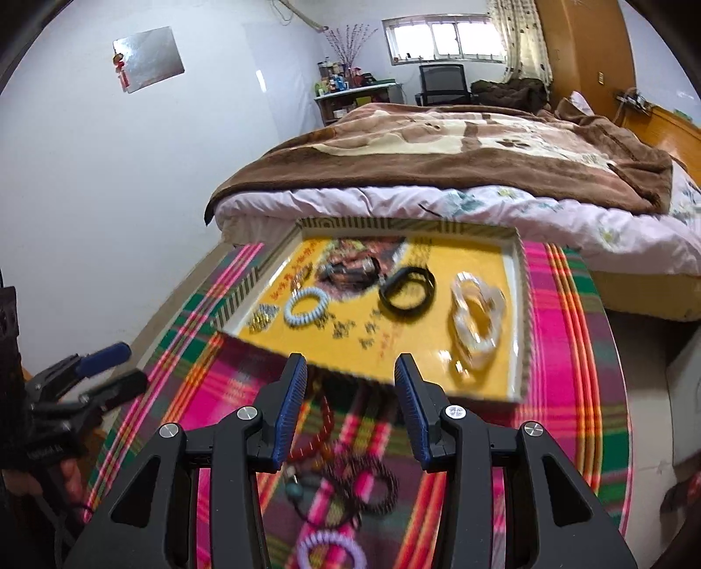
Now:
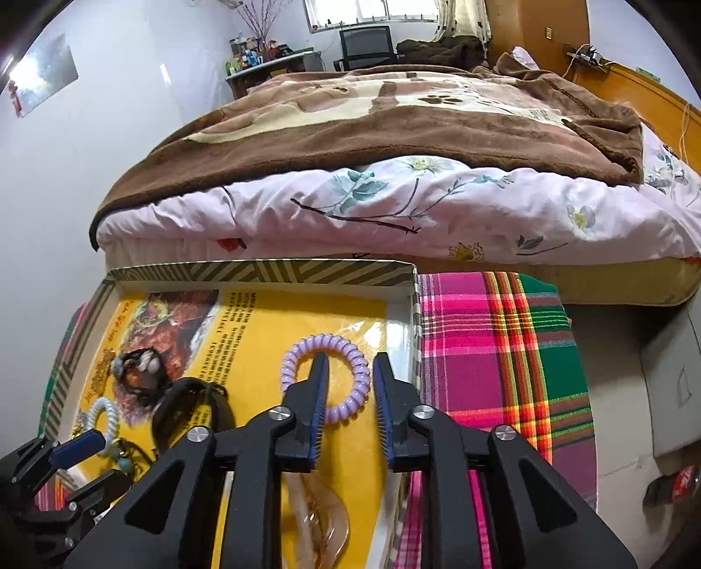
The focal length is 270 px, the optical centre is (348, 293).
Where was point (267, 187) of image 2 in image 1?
[399, 194]
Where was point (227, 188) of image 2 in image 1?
[363, 190]
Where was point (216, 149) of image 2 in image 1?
[339, 160]
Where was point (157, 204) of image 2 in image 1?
[293, 192]
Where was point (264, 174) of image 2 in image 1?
[394, 184]
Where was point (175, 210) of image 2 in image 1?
[313, 198]
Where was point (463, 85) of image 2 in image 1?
[530, 130]
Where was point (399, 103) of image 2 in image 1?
[482, 144]
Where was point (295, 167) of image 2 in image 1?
[418, 183]
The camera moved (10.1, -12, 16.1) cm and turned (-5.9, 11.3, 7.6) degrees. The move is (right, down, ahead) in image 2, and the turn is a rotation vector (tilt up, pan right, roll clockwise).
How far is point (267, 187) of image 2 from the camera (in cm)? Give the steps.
Same point in image 1: (399, 194)
Lens distortion: too large to triangulate
Depth ≈ 40.2 cm
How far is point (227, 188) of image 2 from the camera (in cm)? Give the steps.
Same point in image 1: (363, 190)
Lens distortion: too large to triangulate
Depth ≈ 43.5 cm
